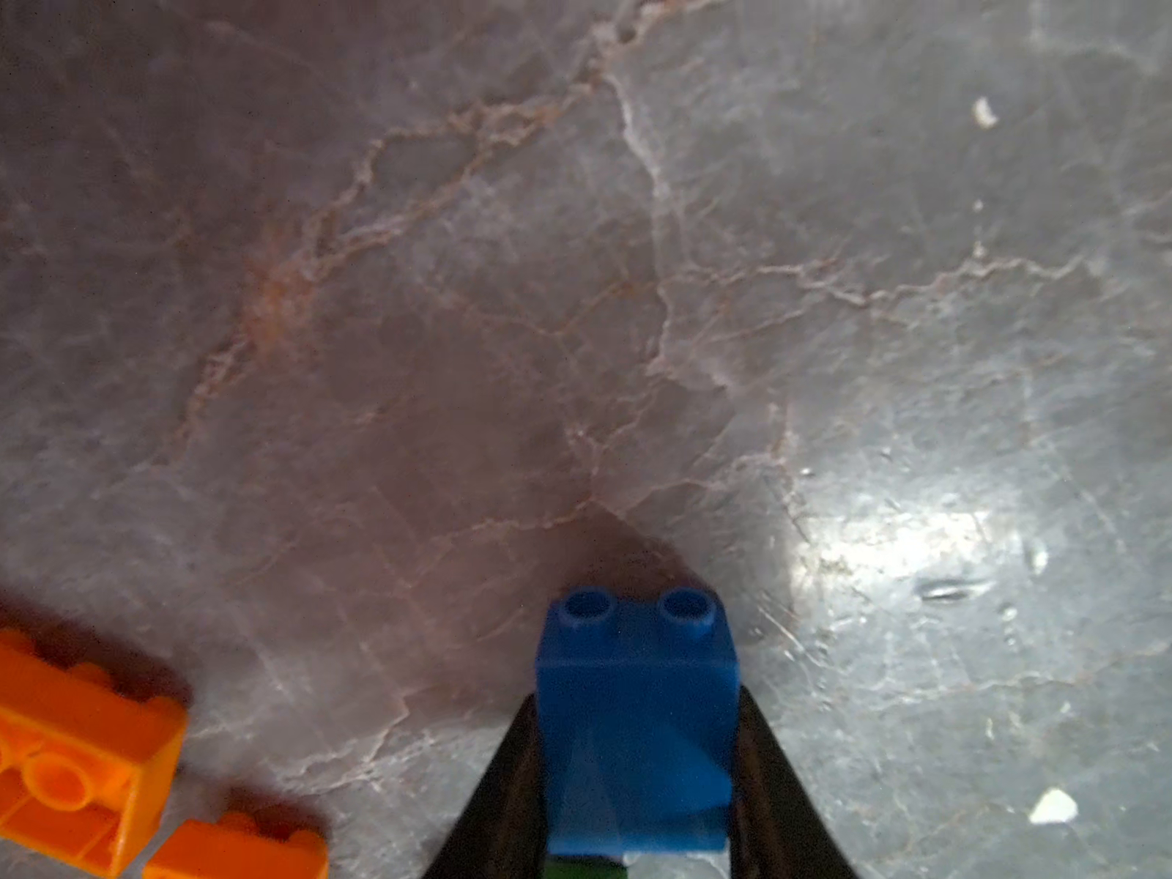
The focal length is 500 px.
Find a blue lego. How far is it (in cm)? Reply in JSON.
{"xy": [637, 664], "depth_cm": 7.7}
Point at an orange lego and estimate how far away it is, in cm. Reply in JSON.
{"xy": [223, 850], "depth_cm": 10.2}
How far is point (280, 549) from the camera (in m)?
0.092
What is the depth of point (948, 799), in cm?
10.0
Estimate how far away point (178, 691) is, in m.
0.103
